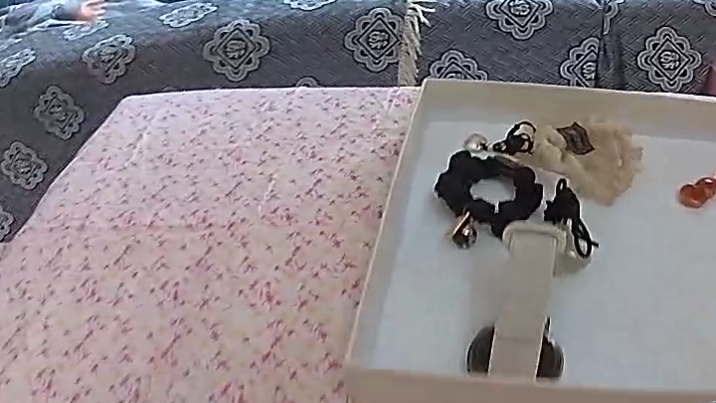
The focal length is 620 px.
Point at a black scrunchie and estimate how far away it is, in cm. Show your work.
Location: (469, 168)
Edges: (446, 168), (534, 213)
Span in the image = sqrt((534 - 446)**2 + (213 - 168)**2) = 99 px
Actual span ~ 5.8 cm
Distance = focal length * actual span / span in the image = 620 * 5.8 / 99 = 36.3 cm
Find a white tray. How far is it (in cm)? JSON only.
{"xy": [679, 316], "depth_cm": 29.8}
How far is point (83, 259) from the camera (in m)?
0.338
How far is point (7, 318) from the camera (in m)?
0.301
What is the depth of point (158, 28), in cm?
70.4
